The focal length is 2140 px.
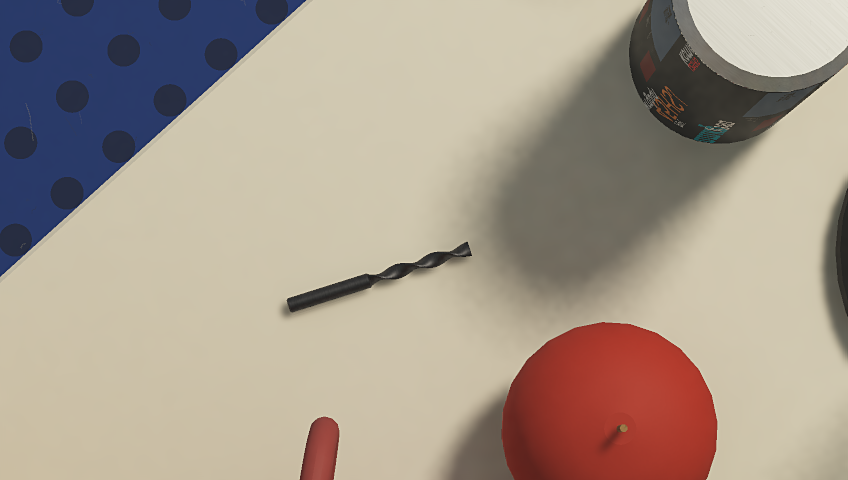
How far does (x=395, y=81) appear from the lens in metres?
0.793

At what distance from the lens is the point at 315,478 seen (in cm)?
68.7

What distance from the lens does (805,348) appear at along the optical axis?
2.580 ft

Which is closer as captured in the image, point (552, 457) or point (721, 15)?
point (721, 15)

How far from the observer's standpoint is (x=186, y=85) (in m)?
1.641

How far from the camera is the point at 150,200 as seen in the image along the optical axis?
2.580ft

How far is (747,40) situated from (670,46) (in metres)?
0.035

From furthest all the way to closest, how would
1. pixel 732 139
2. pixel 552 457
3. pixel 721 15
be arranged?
pixel 732 139 > pixel 552 457 > pixel 721 15

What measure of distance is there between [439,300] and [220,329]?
0.081 metres

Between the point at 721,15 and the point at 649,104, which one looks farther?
the point at 649,104

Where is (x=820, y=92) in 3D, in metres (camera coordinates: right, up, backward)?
(0.148, 0.055, -0.796)

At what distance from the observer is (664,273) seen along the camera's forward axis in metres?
0.788

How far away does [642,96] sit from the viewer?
785 mm

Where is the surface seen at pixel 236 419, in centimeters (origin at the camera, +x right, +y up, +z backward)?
(-6.8, -6.5, -77.9)

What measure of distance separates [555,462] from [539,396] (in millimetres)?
23

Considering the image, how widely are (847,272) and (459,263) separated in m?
0.141

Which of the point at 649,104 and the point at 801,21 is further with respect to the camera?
the point at 649,104

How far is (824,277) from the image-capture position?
31.08 inches

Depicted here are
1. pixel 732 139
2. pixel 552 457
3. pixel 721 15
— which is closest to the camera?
pixel 721 15

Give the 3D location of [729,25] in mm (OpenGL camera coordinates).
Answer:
(96, 68, -674)

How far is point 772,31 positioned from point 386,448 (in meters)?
0.216

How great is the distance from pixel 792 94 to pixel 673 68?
47 millimetres

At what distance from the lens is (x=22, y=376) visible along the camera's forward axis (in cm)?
77.9
